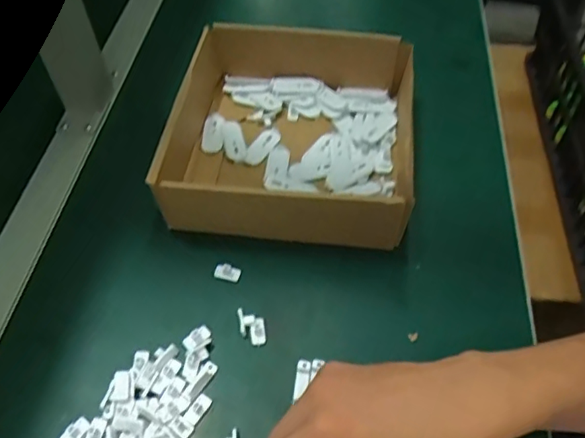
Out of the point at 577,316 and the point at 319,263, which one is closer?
the point at 319,263

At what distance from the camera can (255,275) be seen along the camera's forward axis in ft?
1.424

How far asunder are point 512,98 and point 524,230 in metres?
0.238

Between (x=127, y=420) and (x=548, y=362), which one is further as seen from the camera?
(x=127, y=420)

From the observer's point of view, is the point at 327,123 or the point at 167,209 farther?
the point at 327,123

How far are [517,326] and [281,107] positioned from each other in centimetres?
29.7

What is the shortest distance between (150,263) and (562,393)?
0.315 m

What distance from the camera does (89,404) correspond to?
39.9 centimetres

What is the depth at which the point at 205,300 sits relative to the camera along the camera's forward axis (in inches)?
16.69

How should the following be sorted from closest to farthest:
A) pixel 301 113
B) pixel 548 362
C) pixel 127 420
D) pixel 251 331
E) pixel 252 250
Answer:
pixel 548 362 → pixel 127 420 → pixel 251 331 → pixel 252 250 → pixel 301 113

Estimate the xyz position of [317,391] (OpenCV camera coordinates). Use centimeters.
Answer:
(1.4, 9.7, 30.3)

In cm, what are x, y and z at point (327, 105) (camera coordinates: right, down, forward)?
(3.5, -11.4, 54.1)

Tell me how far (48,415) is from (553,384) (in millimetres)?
344

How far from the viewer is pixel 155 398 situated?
0.372 m

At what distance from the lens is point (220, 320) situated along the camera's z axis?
0.411 meters

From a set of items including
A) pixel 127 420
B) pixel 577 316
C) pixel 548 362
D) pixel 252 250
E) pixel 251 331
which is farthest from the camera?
pixel 577 316

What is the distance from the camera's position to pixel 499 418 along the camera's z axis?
0.301 metres

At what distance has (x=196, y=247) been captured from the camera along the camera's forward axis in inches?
17.70

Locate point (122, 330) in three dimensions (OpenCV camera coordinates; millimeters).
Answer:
(-136, 89, 431)

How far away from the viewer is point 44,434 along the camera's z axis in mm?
390

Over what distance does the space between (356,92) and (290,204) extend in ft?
0.627

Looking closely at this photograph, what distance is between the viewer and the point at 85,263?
46.2 cm

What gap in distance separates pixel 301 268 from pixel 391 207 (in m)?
0.091
